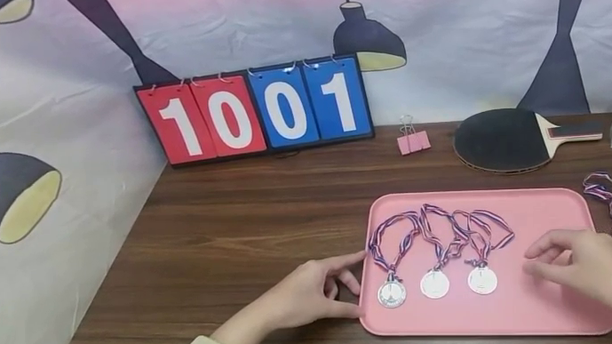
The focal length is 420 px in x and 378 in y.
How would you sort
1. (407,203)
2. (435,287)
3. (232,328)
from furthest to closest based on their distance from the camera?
(407,203)
(435,287)
(232,328)

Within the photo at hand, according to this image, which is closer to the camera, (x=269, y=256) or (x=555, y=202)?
(x=555, y=202)

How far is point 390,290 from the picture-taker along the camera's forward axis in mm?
526

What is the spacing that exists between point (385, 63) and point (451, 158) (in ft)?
0.66

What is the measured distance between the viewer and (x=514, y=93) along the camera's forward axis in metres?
0.62

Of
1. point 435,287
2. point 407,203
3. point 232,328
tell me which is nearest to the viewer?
point 232,328

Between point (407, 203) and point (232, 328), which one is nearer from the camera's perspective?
point (232, 328)

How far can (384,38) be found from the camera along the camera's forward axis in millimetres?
618

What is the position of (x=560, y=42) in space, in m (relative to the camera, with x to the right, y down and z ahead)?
(0.354, -0.204, 0.520)

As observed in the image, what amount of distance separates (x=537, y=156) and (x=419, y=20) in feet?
0.94

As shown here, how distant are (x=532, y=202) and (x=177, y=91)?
22.72 inches

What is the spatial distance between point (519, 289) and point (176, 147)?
23.44 inches

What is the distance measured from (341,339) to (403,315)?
0.08m

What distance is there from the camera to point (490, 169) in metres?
0.59

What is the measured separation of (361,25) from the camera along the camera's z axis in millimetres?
604

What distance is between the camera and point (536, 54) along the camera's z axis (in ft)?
1.81

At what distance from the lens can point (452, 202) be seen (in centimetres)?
57.3

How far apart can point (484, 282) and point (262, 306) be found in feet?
0.87

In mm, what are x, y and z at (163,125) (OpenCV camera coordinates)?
(-224, -85, 762)

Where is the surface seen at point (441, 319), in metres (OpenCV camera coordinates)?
(0.161, 0.197, 0.483)

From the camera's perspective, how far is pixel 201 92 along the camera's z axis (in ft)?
2.37

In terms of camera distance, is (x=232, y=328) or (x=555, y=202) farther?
(x=555, y=202)

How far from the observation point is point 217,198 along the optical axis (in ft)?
2.38
